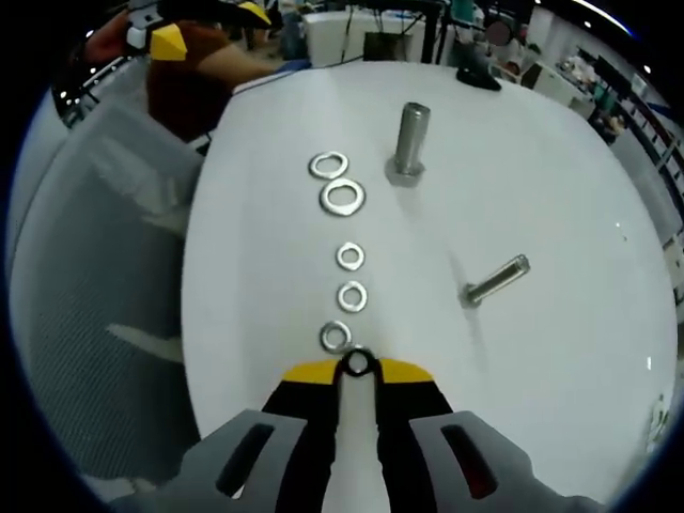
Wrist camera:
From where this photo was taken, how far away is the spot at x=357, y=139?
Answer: Around 20.2 centimetres.
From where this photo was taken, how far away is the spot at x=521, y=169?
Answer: Around 18.8 centimetres.
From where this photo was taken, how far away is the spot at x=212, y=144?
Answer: Around 21.9 centimetres.
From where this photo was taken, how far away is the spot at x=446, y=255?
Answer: Around 14.8 centimetres.
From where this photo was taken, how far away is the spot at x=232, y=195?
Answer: Around 17.9 centimetres.
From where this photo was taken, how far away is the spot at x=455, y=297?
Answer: Around 13.6 centimetres.
